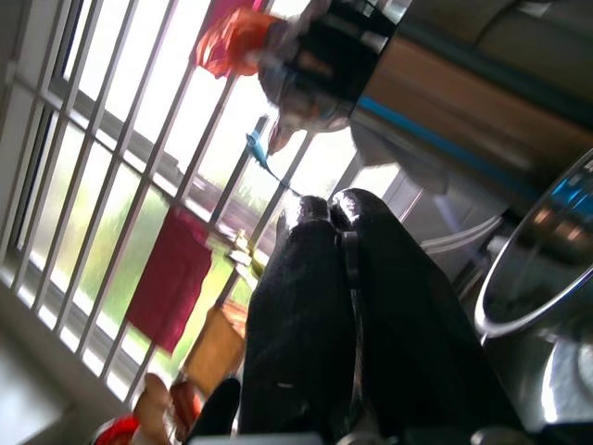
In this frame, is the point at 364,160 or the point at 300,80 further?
the point at 364,160

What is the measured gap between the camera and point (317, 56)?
1.266 feet

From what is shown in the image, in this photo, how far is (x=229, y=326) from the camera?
2.613 ft

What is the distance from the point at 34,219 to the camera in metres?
1.074

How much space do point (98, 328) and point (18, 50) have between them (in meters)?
0.793

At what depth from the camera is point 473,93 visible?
32.3 centimetres

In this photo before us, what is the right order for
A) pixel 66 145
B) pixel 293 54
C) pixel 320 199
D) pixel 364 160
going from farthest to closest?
pixel 66 145
pixel 364 160
pixel 293 54
pixel 320 199

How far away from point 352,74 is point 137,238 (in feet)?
2.458

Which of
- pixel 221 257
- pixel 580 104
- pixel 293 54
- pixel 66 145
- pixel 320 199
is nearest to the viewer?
pixel 320 199

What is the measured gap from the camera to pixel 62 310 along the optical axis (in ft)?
3.477

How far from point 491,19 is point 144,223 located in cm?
82.8

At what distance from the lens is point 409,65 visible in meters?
0.341

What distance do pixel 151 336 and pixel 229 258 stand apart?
34.0 cm

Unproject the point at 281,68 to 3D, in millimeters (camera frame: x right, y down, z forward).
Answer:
(-18, -166, 413)

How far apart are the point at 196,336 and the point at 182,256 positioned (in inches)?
7.64

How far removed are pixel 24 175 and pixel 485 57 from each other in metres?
1.215

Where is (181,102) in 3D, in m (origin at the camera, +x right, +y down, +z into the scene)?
(-0.262, -0.256, 0.829)

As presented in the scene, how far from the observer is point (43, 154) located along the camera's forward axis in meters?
1.029

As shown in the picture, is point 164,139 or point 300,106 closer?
point 300,106

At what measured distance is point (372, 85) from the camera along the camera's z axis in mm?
358

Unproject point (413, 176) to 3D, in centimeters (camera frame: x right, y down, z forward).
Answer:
(14.0, -4.8, 44.5)

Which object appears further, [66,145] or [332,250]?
[66,145]

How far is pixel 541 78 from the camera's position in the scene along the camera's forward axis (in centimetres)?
32.3
